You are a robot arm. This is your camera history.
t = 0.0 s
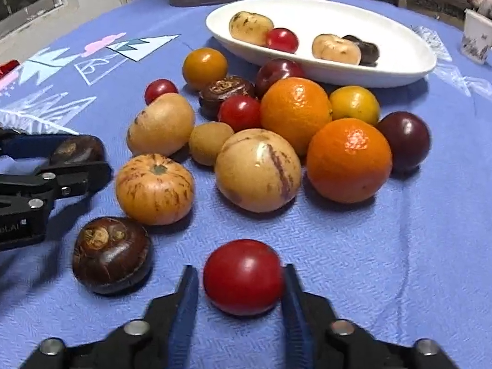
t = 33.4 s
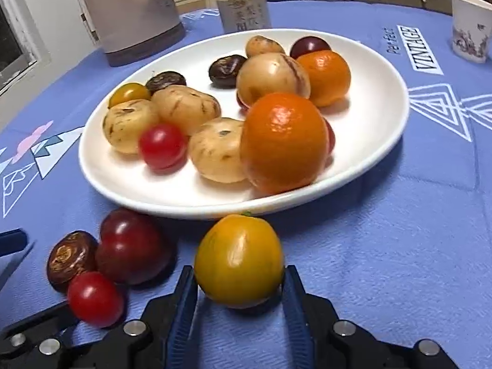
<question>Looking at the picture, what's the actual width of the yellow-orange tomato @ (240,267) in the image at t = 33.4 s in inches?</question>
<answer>Around 1.4 inches.</answer>
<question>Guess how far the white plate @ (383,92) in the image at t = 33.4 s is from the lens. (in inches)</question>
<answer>Around 7.3 inches.</answer>
